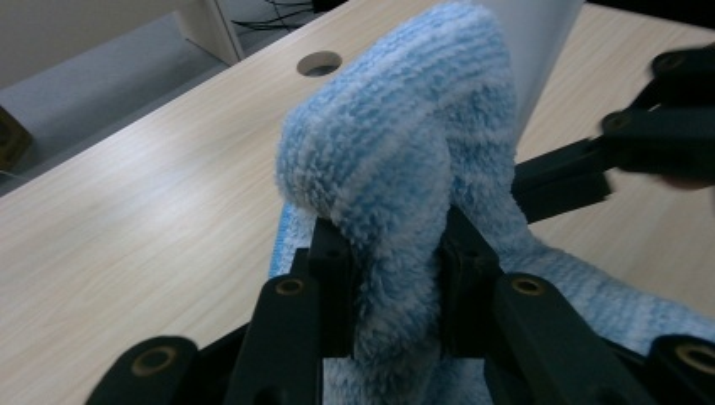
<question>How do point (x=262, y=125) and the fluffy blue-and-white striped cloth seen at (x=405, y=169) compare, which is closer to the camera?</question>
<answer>The fluffy blue-and-white striped cloth seen at (x=405, y=169).</answer>
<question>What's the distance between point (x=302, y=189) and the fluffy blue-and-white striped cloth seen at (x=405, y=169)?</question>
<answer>1.0 inches.</answer>
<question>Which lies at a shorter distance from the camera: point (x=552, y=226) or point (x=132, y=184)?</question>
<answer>Point (x=552, y=226).</answer>
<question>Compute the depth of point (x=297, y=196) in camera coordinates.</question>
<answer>3.7 inches.</answer>
